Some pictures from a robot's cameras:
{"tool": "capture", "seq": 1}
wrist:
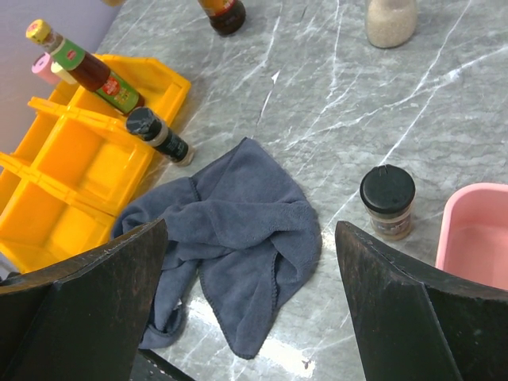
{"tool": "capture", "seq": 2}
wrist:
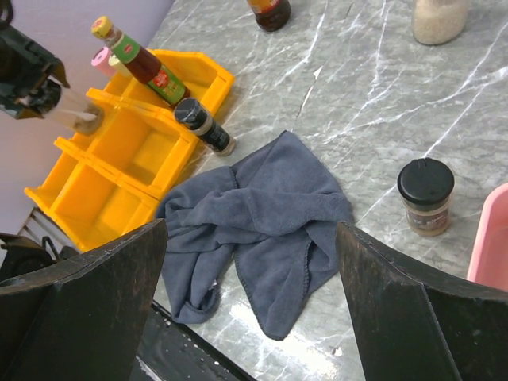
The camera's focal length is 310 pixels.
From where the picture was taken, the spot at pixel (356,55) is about 460 mm away.
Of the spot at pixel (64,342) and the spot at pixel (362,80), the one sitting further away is the spot at pixel (362,80).
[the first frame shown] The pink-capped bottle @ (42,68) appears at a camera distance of 555 mm.
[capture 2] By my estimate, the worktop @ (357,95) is 432 mm from the camera.
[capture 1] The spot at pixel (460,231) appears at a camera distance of 299 mm.
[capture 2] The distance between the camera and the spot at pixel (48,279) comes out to 77 mm.
